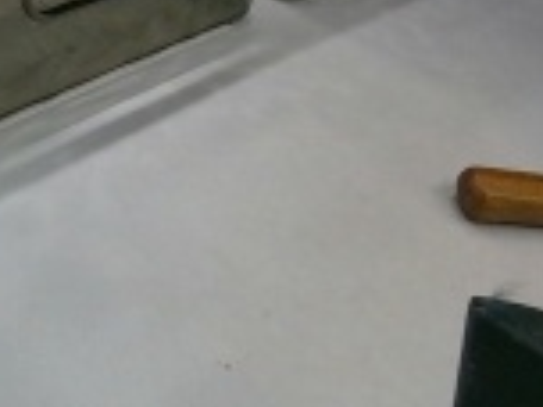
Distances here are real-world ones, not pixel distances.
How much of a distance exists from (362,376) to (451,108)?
0.134 metres

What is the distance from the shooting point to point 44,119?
0.226 m

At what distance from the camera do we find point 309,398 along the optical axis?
17.7 centimetres

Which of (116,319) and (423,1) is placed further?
(423,1)

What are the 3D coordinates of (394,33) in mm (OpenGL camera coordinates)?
(45, 65, -324)

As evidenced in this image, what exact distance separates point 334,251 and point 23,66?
0.100 metres

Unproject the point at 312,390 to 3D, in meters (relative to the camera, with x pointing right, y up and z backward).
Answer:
(0.009, -0.043, -0.178)

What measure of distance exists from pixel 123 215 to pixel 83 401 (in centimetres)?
6.1

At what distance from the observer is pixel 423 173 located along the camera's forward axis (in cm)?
25.7

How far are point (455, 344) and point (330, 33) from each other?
149 millimetres

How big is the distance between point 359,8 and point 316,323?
175 millimetres

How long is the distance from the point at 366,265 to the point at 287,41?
0.114 m

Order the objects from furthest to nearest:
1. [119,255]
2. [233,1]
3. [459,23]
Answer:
[459,23] > [233,1] > [119,255]

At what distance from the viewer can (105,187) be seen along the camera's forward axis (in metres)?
0.211

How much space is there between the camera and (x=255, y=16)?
308mm

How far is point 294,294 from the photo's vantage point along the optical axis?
0.200m

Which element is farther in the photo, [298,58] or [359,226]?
[298,58]

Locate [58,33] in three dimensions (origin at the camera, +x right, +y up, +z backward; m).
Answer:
(-0.060, 0.048, -0.217)

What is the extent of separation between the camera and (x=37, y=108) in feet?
0.749

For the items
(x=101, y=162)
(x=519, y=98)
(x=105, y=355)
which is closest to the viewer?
(x=105, y=355)

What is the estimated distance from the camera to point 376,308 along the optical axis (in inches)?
8.08

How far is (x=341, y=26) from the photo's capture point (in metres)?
0.318
